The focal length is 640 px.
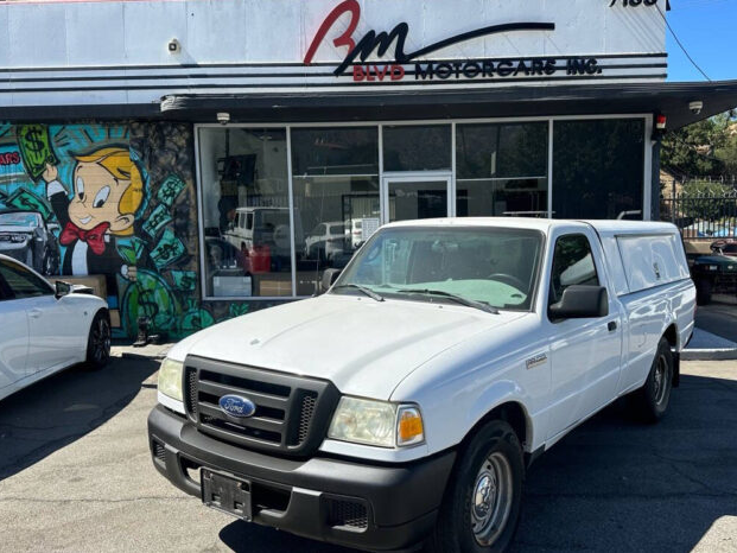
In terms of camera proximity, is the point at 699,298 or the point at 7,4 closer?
the point at 7,4

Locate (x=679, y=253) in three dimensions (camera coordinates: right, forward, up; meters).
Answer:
(3.23, 6.50, 0.24)

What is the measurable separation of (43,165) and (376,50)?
18.0 feet

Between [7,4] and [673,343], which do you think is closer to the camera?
[673,343]

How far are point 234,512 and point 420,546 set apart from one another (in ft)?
2.96

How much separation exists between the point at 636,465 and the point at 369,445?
2.87 meters

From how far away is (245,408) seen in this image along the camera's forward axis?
3.13 meters

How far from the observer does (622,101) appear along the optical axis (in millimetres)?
8785

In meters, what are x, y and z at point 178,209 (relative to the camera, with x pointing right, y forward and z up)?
(-2.98, 10.14, 1.05)

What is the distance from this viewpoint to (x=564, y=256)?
170 inches

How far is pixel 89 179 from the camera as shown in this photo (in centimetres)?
1011

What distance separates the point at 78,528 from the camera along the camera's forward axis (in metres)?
3.99

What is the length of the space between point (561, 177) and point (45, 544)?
864 centimetres

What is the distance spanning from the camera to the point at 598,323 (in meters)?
4.38

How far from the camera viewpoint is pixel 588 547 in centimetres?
359

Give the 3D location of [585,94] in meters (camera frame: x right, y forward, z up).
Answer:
(2.92, 8.44, 2.45)

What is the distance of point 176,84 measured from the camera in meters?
9.98

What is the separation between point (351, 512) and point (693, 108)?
863 centimetres

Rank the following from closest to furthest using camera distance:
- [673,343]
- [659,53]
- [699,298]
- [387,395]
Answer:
[387,395] → [673,343] → [659,53] → [699,298]

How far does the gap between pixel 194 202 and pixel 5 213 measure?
9.70 feet

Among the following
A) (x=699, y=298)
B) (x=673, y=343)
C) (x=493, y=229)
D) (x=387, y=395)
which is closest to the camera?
(x=387, y=395)

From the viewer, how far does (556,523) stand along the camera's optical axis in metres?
3.87
